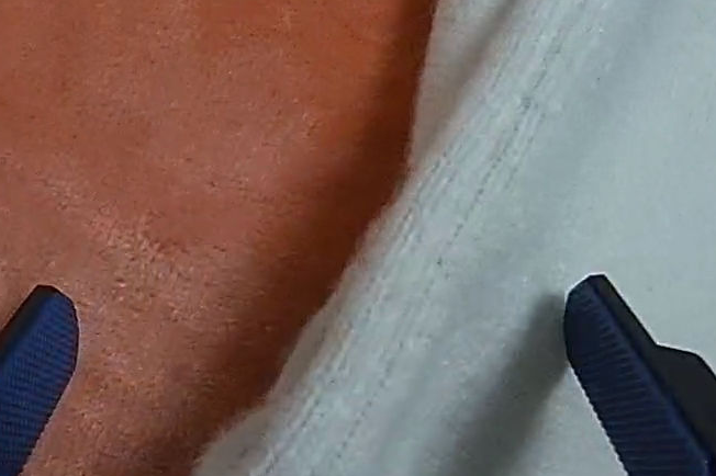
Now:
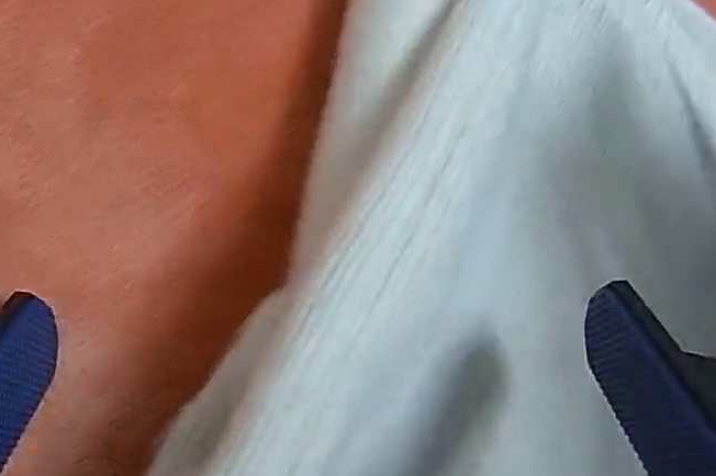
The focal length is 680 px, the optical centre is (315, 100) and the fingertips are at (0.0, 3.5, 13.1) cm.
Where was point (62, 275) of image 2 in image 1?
[184, 192]
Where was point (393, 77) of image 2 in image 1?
[492, 10]
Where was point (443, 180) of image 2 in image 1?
[535, 104]
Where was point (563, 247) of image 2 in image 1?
[660, 168]
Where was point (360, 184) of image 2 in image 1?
[458, 110]
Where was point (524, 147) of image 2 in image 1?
[615, 73]
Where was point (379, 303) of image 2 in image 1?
[471, 218]
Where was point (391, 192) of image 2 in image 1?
[486, 115]
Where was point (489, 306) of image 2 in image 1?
[583, 223]
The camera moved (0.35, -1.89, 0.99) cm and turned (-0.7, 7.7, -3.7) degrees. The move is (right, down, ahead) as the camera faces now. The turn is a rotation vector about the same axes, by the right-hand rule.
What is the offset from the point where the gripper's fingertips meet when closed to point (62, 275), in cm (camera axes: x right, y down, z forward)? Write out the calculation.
Same point in image 1: (184, 192)
Lens distortion: too large to triangulate
Estimated depth ≈ 11.9 cm
Right of the camera ≈ -4.8 cm
Down from the camera ≈ 3.3 cm
From the fingertips = (right, down, depth) - fingertips = (-4.8, 3.3, 11.9) - (0.0, 3.5, 13.1) = (-4.8, -0.2, -1.2) cm
Between the fingers? maybe
